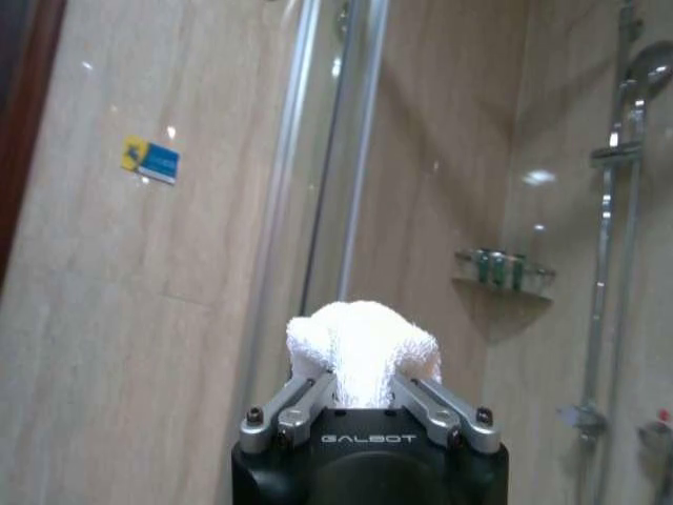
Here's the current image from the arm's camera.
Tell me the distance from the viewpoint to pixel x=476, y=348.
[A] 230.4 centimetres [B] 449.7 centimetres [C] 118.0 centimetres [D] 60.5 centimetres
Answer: [C]
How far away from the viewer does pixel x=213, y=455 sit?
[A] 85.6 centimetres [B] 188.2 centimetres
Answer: [A]
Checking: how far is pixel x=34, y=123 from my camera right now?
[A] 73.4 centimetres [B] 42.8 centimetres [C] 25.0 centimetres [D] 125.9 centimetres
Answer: [A]
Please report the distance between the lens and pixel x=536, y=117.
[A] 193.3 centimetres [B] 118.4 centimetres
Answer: [B]
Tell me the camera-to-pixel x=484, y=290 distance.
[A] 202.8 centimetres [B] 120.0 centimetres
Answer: [B]
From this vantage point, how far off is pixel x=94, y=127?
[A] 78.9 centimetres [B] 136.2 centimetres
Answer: [A]
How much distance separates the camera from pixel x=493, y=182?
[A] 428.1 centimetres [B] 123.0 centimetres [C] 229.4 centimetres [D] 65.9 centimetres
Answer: [B]
